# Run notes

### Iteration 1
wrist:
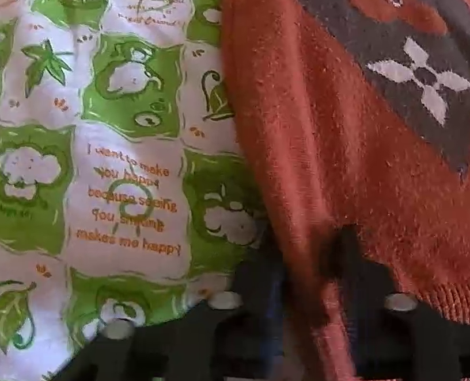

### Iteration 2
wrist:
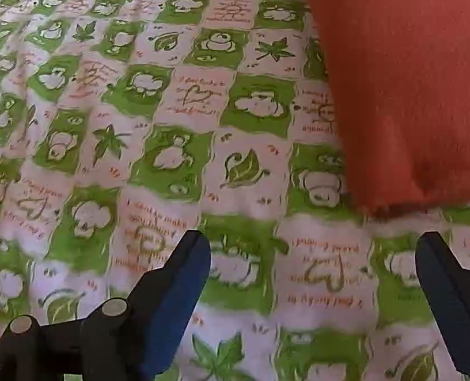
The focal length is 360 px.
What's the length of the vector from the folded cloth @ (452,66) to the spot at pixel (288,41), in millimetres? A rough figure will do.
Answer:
111 millimeters
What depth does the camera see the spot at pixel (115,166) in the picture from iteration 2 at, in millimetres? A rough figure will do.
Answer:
183 millimeters
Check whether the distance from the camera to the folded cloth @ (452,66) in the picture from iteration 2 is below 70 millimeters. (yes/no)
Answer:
no
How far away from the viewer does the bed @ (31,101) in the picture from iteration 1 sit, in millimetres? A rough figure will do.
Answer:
118 millimeters
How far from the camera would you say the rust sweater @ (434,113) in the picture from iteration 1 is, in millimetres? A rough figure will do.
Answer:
145 millimeters
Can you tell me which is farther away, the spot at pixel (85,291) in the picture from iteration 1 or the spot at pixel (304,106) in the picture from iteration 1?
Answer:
the spot at pixel (304,106) in the picture from iteration 1
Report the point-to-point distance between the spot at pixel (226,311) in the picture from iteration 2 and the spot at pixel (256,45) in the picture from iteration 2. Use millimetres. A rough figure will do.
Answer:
169 millimeters
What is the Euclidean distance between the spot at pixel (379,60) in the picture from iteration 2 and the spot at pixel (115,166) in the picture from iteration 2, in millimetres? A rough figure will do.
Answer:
150 millimeters
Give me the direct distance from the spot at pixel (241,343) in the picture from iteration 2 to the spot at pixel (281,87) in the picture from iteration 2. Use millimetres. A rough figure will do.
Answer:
142 millimeters
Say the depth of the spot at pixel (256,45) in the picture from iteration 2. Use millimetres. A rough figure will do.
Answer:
224 millimeters
